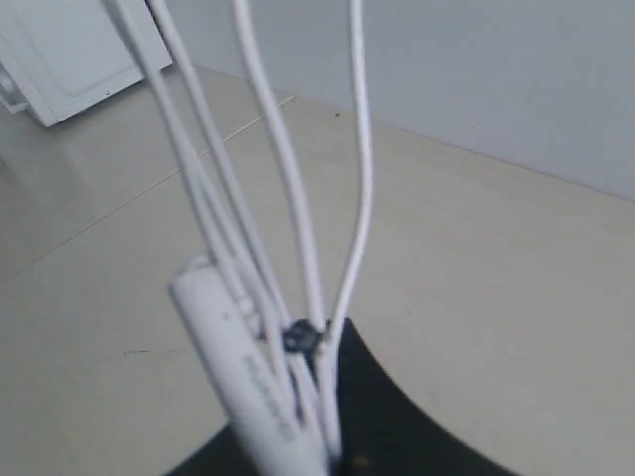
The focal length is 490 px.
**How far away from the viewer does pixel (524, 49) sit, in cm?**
Estimated at 45.6 cm.

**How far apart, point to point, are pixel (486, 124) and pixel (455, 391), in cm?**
Estimated: 30.5 cm.

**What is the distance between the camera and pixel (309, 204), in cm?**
Maybe 60.1 cm.

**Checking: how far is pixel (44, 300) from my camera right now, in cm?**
That's 59.8 cm.

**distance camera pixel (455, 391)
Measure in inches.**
14.9 in, roughly.

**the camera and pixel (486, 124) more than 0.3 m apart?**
Yes.

